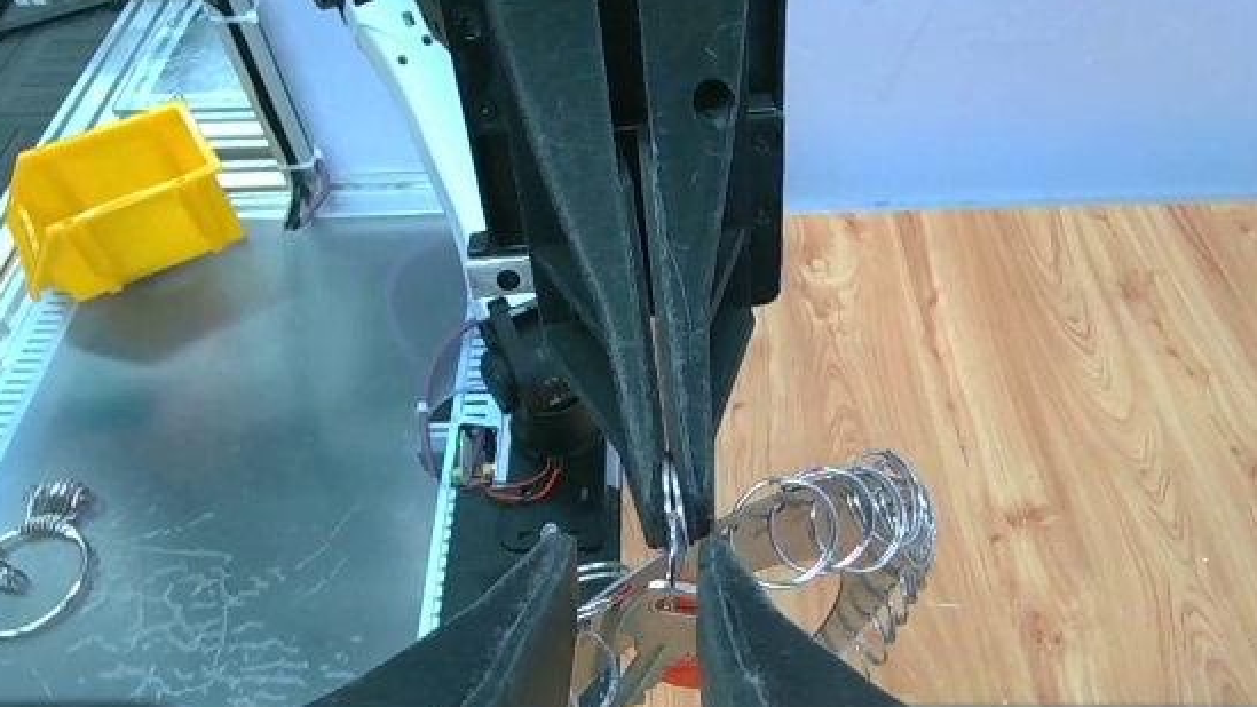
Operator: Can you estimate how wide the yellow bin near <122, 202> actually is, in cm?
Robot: 17.7 centimeters
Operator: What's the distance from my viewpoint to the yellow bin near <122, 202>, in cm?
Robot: 71.1 centimeters
